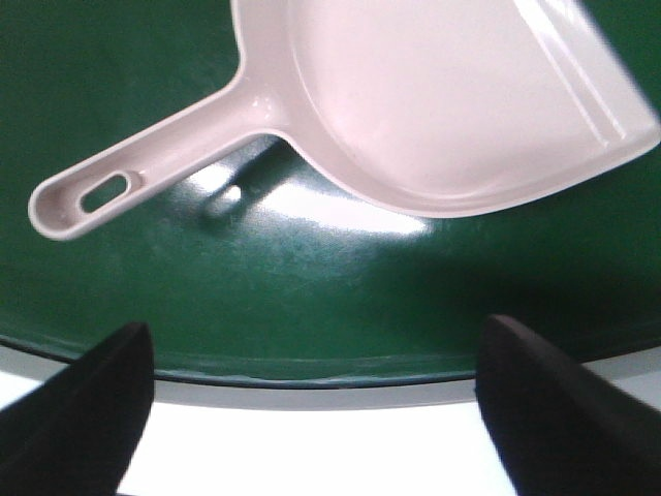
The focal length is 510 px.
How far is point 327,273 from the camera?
318 millimetres

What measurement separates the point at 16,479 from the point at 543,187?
26.0 centimetres

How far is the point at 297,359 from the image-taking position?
32.2cm

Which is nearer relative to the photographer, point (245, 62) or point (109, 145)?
point (245, 62)

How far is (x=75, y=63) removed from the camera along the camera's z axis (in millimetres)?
360

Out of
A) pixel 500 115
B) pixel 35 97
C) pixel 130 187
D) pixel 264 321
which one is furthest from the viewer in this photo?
pixel 35 97

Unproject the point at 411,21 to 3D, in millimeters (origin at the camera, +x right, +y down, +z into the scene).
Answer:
(57, -121, 301)

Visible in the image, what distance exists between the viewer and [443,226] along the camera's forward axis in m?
0.301

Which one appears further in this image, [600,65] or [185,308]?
[185,308]

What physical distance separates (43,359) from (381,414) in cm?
23.0

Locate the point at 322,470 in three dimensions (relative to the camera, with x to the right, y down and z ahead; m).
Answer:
(0.005, 0.131, 0.276)

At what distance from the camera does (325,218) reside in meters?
0.317

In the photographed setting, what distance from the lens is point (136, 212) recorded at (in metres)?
0.348

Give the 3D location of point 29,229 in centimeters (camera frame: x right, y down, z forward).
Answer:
(-20.3, 0.2, 36.9)

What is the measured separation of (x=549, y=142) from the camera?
28.3cm

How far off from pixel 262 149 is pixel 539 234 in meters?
0.172

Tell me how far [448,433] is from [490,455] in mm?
23

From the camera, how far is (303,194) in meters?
0.320

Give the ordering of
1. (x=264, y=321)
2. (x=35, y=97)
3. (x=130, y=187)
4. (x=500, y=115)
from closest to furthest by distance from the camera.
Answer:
(x=130, y=187) < (x=500, y=115) < (x=264, y=321) < (x=35, y=97)

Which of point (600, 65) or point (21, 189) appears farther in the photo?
point (21, 189)

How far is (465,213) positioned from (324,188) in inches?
3.62

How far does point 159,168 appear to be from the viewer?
0.263m

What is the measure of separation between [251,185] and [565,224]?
0.613ft
